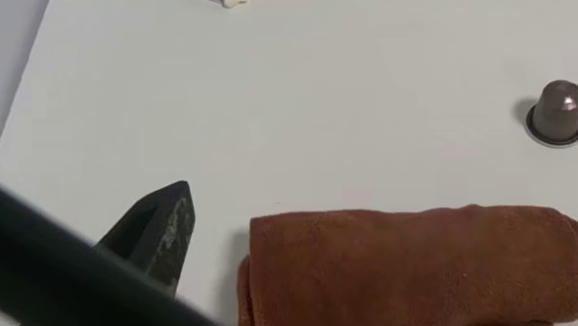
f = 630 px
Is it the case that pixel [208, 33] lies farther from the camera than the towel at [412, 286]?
yep

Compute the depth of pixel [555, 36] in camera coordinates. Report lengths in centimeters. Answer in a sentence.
The z-distance from the camera to pixel [555, 36] is 40.8 cm.

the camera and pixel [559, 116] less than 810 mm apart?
yep

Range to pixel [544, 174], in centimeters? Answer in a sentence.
From the lens, pixel [544, 174] is about 34.7 cm away.

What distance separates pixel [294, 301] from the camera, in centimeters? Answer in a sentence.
The z-distance from the camera to pixel [294, 301] is 27.8 cm.

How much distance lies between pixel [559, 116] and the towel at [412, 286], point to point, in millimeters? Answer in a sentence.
Measured in 3D, the distance from pixel [559, 116] to the towel at [412, 286] is 145 mm.

